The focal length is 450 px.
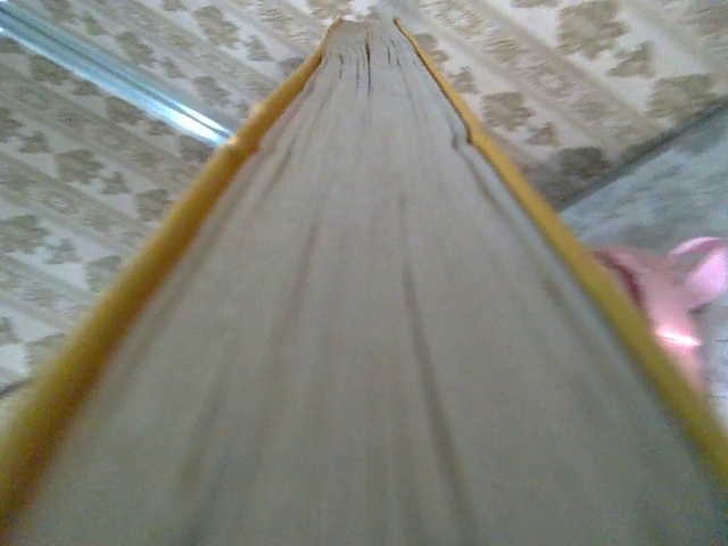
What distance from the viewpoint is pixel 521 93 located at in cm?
56.2

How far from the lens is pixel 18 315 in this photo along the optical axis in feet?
2.11

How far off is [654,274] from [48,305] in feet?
2.54

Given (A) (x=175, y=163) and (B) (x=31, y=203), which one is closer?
(B) (x=31, y=203)

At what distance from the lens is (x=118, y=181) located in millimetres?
750

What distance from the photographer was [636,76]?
0.49 metres

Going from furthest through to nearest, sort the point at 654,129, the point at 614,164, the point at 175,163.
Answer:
the point at 175,163
the point at 614,164
the point at 654,129

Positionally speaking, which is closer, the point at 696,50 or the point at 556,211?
the point at 696,50

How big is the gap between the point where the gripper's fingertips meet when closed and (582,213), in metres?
0.60

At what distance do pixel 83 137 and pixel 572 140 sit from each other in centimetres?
77.9

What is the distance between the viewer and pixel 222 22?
0.63 metres

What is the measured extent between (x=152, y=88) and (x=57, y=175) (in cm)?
22.9

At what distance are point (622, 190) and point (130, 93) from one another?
2.669 feet

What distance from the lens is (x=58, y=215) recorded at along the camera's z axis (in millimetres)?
702

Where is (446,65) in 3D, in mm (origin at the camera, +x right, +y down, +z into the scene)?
(101, -265, 566)

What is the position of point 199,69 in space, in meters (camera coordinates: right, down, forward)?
(-0.276, -0.333, 0.724)

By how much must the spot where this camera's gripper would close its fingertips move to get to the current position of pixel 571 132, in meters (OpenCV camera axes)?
(0.269, -0.221, 0.490)

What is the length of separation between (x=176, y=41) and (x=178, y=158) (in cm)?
19.5

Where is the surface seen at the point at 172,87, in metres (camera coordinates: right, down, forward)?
(-0.346, -0.330, 0.782)

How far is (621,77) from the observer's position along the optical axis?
0.50 metres

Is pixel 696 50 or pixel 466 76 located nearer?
pixel 696 50

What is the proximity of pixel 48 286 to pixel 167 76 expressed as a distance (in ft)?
1.30

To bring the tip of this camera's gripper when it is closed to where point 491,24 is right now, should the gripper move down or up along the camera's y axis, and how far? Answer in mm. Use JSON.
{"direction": "up", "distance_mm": 318}

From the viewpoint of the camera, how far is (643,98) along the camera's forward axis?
1.673 feet

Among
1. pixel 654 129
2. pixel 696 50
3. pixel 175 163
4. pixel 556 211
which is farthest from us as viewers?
pixel 175 163

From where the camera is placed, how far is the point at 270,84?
27.60 inches

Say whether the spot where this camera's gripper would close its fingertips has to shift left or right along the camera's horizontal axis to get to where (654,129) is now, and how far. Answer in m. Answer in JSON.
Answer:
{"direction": "right", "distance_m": 0.349}
